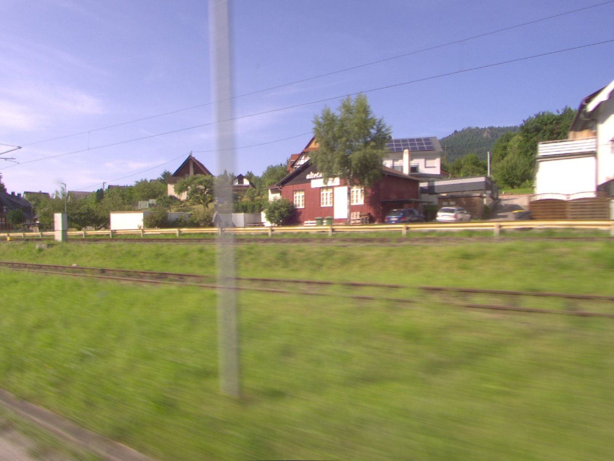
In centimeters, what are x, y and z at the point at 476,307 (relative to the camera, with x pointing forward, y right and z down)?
(553, 245, 107)

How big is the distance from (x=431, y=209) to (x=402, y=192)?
15.2 feet

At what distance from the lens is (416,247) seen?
11560 mm

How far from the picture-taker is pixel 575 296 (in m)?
6.17

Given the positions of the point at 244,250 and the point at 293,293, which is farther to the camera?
the point at 244,250

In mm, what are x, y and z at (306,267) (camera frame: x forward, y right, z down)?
(11499, -23, 1087)

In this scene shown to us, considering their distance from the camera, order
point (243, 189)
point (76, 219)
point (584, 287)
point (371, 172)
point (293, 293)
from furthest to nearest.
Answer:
point (243, 189) → point (76, 219) → point (371, 172) → point (584, 287) → point (293, 293)

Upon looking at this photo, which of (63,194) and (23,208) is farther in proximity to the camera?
(23,208)

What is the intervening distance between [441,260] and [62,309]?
29.0 feet

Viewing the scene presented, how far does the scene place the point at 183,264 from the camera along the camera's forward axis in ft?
45.8

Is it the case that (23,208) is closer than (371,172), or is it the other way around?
(371,172)

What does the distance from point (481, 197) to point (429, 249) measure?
2834 centimetres

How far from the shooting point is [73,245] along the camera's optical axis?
19083 millimetres

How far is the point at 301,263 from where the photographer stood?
12.2 meters

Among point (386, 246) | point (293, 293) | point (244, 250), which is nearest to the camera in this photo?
point (293, 293)

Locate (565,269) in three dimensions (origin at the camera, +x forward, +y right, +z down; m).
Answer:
(8.50, 5.66, 0.81)

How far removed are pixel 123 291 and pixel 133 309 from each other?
5.21 feet

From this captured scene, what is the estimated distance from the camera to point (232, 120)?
9.48 ft

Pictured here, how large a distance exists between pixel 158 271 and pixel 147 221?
101ft

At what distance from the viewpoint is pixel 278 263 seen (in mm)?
12537

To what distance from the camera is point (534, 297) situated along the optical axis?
6.40m

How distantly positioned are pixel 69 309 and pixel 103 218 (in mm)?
51124

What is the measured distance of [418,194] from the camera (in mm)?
41269
